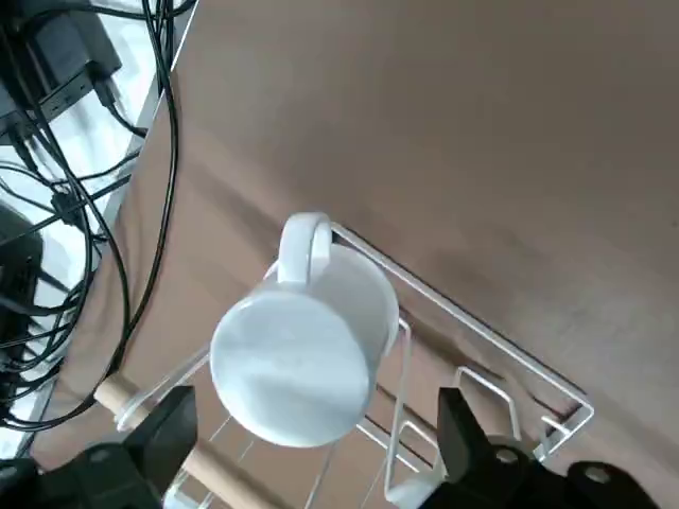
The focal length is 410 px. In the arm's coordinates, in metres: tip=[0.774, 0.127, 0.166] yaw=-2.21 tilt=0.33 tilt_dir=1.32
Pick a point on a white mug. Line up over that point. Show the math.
White mug: pixel (302, 355)
Spot straight below the gripper: (319, 393)
Gap right in the picture ≈ -0.006 m
Gap up in the picture ≈ 0.016 m
Picture right, in the arm's axes = (cos(yaw), sin(yaw)) = (cos(-2.21), sin(-2.21)) = (-0.597, -0.803)
Picture up, in the arm's axes = (-sin(yaw), cos(yaw)) = (0.803, -0.597)
Move = gap right * picture right + gap up * picture up = -0.006 * (-0.597, -0.803) + 0.016 * (0.803, -0.597) = (0.016, -0.005) m
Target = tip + move = (0.774, 0.127) + (0.016, -0.005) = (0.790, 0.122) m
Length of the move = sqrt(0.016^2 + (-0.005)^2) = 0.017 m
Lined up already (within 0.02 m)? 0.017 < 0.02, so yes
